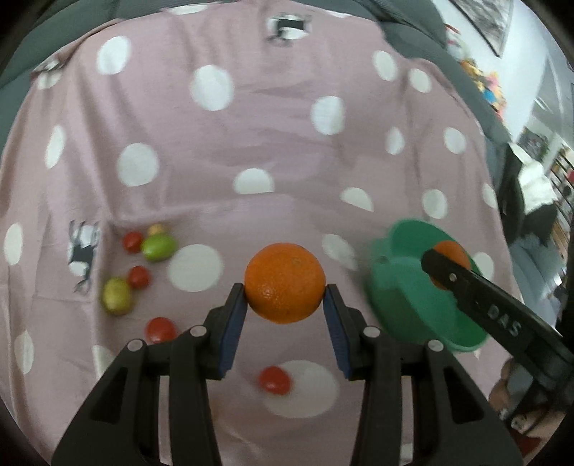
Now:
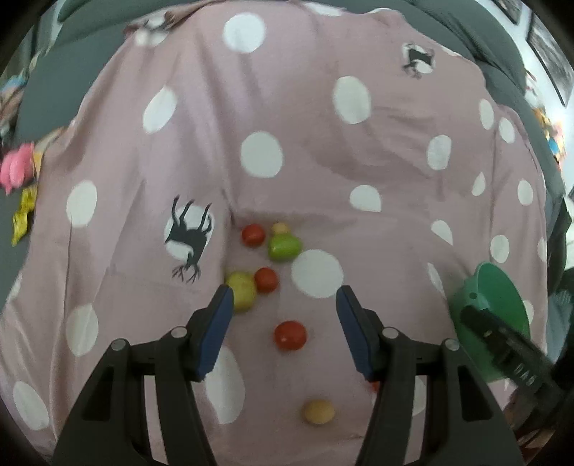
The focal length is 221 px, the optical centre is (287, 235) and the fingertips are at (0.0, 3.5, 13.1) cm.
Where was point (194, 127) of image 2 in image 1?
[79, 154]
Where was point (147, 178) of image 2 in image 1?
[53, 210]
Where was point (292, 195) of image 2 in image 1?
[167, 196]
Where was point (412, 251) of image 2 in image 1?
[309, 225]
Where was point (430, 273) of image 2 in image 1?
[326, 245]
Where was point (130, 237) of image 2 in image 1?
[45, 265]
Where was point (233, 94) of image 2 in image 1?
[107, 115]
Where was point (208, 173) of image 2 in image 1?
[93, 194]
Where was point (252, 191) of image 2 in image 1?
[130, 200]
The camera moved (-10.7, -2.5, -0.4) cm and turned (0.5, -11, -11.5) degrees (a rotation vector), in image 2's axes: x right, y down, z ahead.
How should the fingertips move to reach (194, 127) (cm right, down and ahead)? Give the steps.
In image 1: (79, 154)
Lens distortion: too large to triangulate
Depth by eye ≈ 25.0 cm
Right of the camera ≈ -12.3 cm
Down from the camera ≈ -14.4 cm
From the fingertips = (right, down, depth) - fingertips = (-12.3, -14.4, 25.0) - (0.0, 3.5, 13.1) = (-12.3, -17.9, 11.9) cm
Between the fingers? no
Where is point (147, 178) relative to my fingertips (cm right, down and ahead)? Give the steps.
In image 1: (53, 210)
Lens distortion: too large to triangulate
Depth by eye ≈ 24.6 cm
Right of the camera ≈ -18.7 cm
Down from the camera ≈ -7.6 cm
From the fingertips = (right, down, depth) - fingertips = (-18.7, -7.6, 24.6) - (0.0, 3.5, 13.1) = (-18.7, -11.1, 11.5) cm
Between the fingers? no
